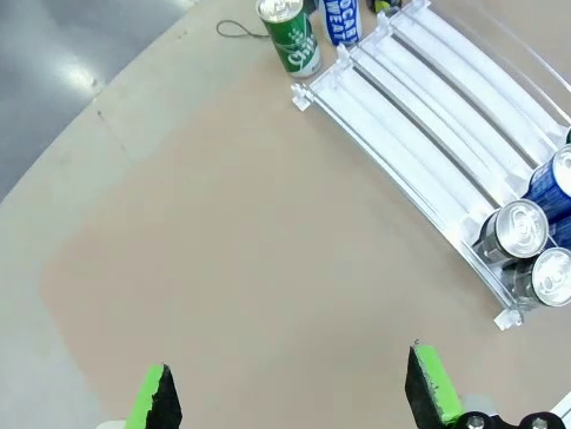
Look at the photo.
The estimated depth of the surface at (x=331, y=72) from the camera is 20.9 inches.
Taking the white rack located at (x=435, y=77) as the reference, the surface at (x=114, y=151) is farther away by 45.1 inches.
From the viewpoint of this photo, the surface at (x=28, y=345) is 60.5 inches away.
